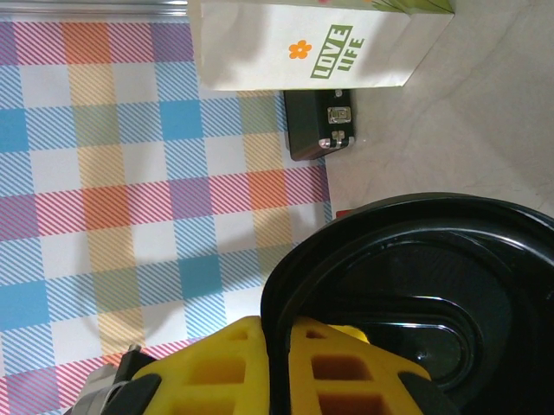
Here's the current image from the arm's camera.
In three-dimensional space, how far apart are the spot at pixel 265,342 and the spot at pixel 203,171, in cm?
roughly 70.1 cm

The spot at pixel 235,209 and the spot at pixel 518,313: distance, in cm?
roughly 69.6 cm

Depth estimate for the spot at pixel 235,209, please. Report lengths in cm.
roughly 77.0 cm

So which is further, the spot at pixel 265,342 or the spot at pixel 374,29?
the spot at pixel 374,29

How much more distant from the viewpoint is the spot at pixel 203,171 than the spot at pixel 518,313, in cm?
roughly 66.6 cm

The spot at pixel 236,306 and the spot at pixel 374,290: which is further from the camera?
the spot at pixel 236,306

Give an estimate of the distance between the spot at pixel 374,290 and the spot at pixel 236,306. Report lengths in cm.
roughly 70.4 cm

